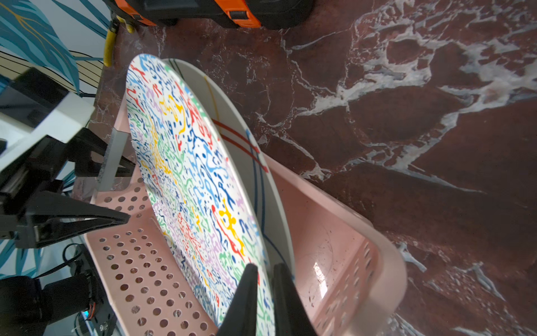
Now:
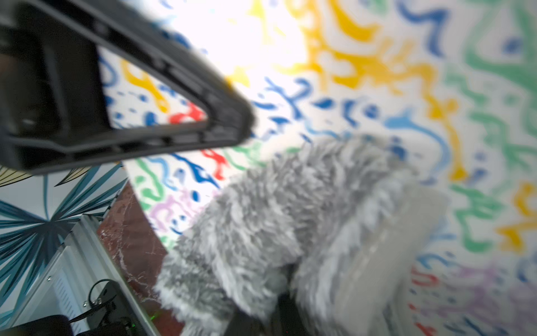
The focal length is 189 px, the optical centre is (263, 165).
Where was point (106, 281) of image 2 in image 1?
[78, 244]
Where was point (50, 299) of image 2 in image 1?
[52, 258]
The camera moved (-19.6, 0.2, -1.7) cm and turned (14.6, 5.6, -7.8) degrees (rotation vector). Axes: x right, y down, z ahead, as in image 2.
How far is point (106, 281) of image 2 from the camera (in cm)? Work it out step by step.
Match in image 1: (78, 244)
Lens distortion: small, but non-square pixels can throw off triangulation
Estimated depth ≈ 35.9 cm
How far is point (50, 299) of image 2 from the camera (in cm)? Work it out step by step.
Match in image 1: (52, 258)
Lens distortion: small, but non-square pixels can throw off triangulation
Estimated depth ≈ 40.3 cm
